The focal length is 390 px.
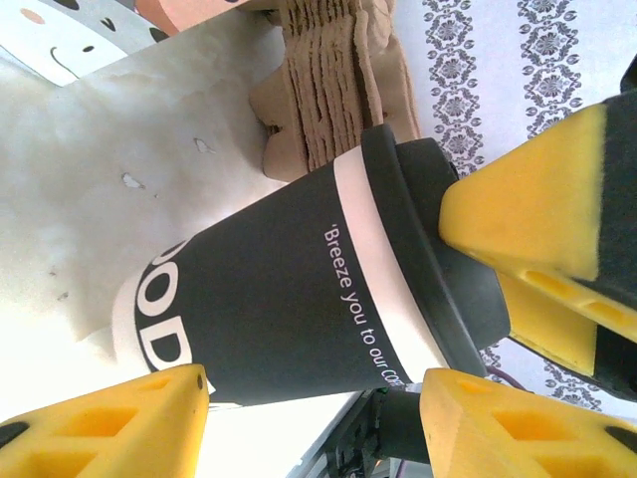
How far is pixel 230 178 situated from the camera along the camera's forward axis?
0.231m

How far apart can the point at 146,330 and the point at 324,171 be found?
7.9 centimetres

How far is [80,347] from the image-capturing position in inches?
5.77

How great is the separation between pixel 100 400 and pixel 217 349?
0.155 ft

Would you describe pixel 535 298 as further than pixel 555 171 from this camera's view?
Yes

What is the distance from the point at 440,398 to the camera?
0.266 ft

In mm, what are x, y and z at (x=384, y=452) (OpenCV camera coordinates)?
(70, 202, 374)

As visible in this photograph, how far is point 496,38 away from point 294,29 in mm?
497

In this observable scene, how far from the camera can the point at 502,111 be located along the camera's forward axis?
58.9cm

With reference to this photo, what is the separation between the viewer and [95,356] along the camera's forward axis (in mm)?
152

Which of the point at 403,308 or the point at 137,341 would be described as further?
the point at 137,341

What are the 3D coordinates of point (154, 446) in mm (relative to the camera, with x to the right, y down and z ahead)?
(-26, 34, 65)

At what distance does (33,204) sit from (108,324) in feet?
0.175

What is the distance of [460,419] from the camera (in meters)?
0.071

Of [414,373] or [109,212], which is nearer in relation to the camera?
[414,373]

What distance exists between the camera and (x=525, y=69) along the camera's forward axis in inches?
22.39

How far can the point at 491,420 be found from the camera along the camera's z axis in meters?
0.066

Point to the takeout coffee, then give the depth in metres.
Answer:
(289, 289), 0.106 metres
